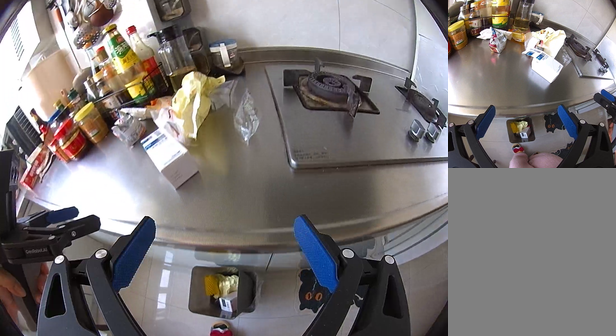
Q1. Quick one: depth of the white box seen at 546,65? Report lengths in cm.
A1. The camera's distance to the white box seen at 546,65 comes out to 18.8 centimeters.

Q2. does the crumpled snack packet seen at 497,41 sit closer to the lens than the bin seen at 522,139 does
(yes/no)
A2. Yes.

Q3. between the point at 554,85 and the steel counter seen at 478,77 which is further from camera
A3. Seen from the camera, of the point at 554,85 and the steel counter seen at 478,77 the further one is the point at 554,85.

Q4. How far from the camera would you say the point at 494,104 is? Report lengths in cm.
A4. The distance from the camera to the point at 494,104 is 15.4 centimeters.

Q5. Who's closer to the camera, the point at 495,57 or the point at 512,30?
A5. Depth-wise, of the point at 495,57 and the point at 512,30, the nearer is the point at 495,57.

Q6. distance camera the yellow bag seen at 553,37
Report lengths in cm.
A6. Relative to the camera, the yellow bag seen at 553,37 sits at a depth of 21.2 centimeters.

Q7. How far from the camera would you say the point at 524,76 is? Report lengths in cm.
A7. In this image, the depth of the point at 524,76 is roughly 20.9 centimeters.

Q8. Which of the two, the point at 546,20 or the point at 552,83, is further from the camera?
A8. Of the point at 546,20 and the point at 552,83, the one farther from the camera is the point at 546,20.

